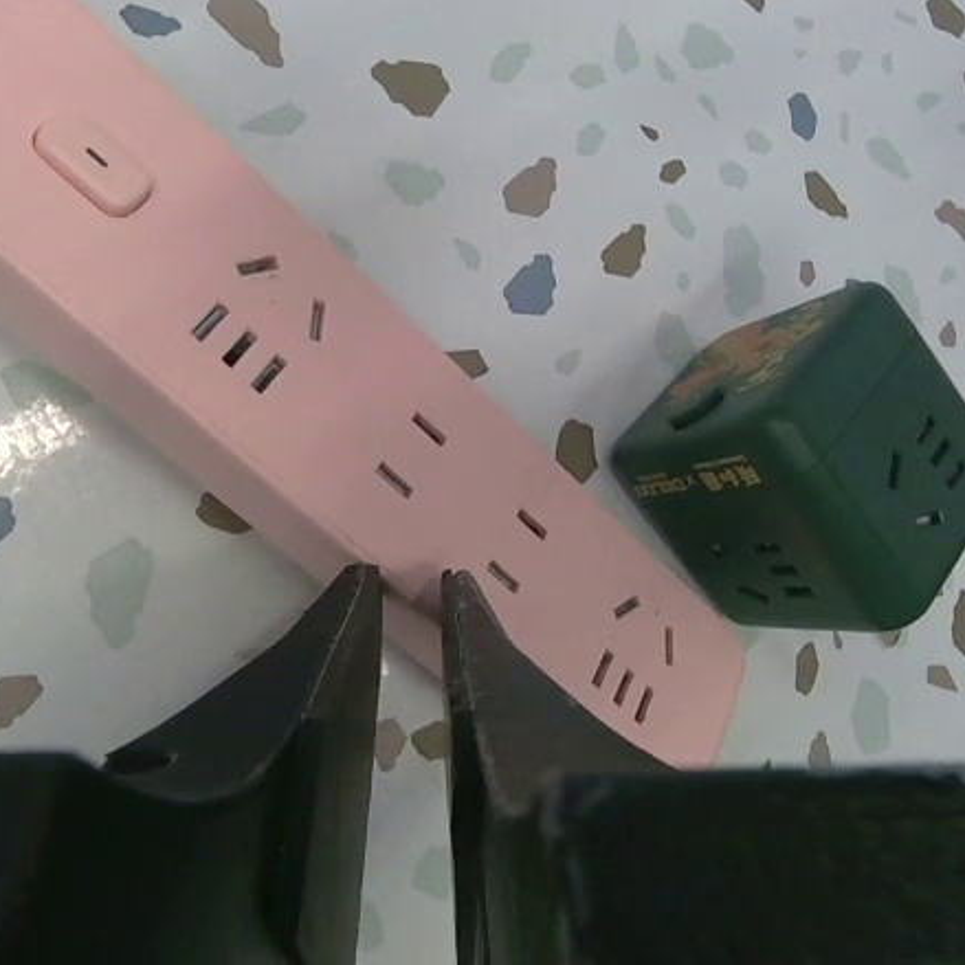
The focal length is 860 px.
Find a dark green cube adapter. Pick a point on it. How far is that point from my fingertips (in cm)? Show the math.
Where the fingertips would meet: at (408, 586), depth: about 14.8 cm
Dark green cube adapter: at (816, 469), depth: about 16.8 cm
Forward = object depth - fingertip depth = 16.8 - 14.8 = 2.0 cm
Right of the fingertips: about 7.9 cm
Down from the fingertips: about -2.0 cm
Total distance = sqrt(forward^2 + right^2 + down^2) = sqrt(2.0^2 + 7.9^2 + (-2.0)^2) = 8.4 cm
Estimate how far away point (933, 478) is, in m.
0.180
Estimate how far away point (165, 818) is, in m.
0.042
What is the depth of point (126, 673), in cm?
16.1
